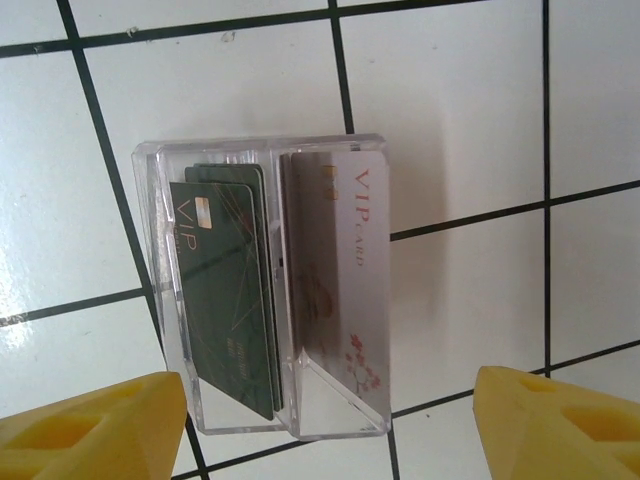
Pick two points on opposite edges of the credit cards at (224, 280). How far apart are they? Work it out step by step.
Actual size ≈ 9.0 cm
Edges: (215, 165), (234, 399)
Apparent size = √((234 − 215)² + (399 − 165)²) = 235 px
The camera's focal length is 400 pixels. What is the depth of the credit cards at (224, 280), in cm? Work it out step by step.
Distance = focal length × actual size / apparent size = 400 × 9.0 / 235 = 15.3 cm
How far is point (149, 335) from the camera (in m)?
0.18
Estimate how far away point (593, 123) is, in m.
0.20
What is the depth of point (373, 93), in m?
0.17
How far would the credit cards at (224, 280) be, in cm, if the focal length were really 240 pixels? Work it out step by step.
Distance = focal length × actual size / apparent size = 240 × 9.0 / 235 = 9.2 cm
